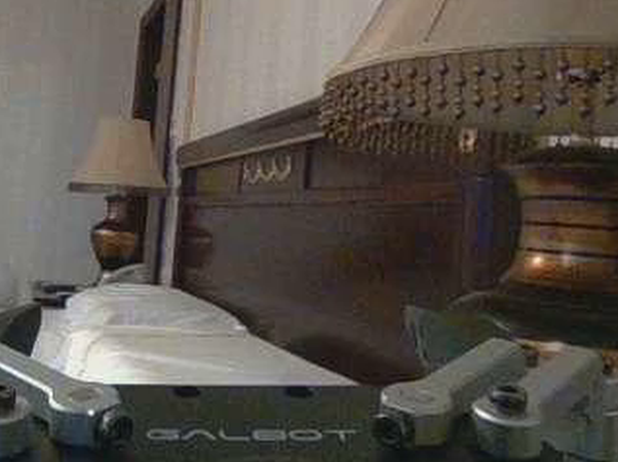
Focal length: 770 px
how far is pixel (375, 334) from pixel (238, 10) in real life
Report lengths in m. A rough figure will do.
As the crow flies, pixel (238, 10) to pixel (375, 334) is 1.5 metres.
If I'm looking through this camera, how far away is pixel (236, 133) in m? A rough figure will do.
The photo places pixel (236, 133) at a depth of 2.2 metres.
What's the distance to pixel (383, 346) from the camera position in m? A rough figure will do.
The camera is separated from pixel (383, 346) by 1.3 metres.
